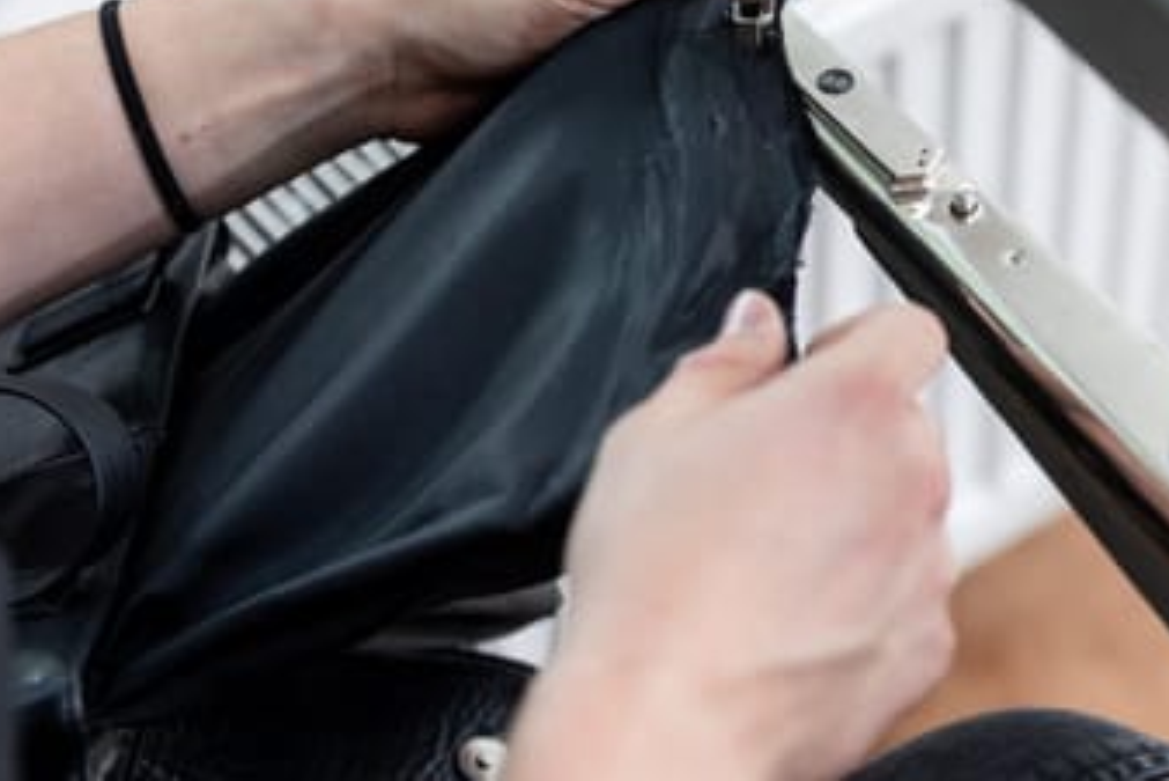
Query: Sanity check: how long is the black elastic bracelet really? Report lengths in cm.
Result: Taking its longest dimension, the black elastic bracelet measures about 6 centimeters.
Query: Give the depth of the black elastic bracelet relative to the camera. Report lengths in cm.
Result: The distance from the camera to the black elastic bracelet comes out to 105 centimeters.
